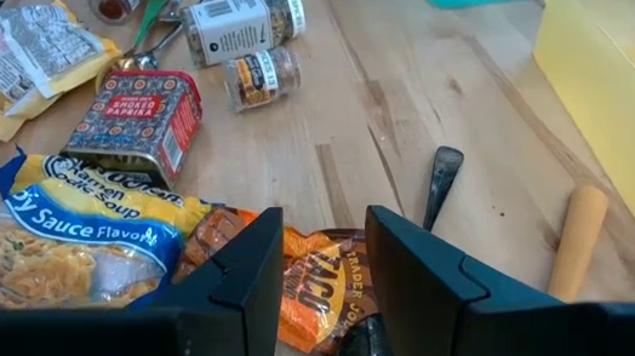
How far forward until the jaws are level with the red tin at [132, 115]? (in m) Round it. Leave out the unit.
0.16
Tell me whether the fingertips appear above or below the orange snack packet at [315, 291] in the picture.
above
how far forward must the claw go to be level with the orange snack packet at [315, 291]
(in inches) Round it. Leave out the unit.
3
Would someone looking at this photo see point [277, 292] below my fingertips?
yes
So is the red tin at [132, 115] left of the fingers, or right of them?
left
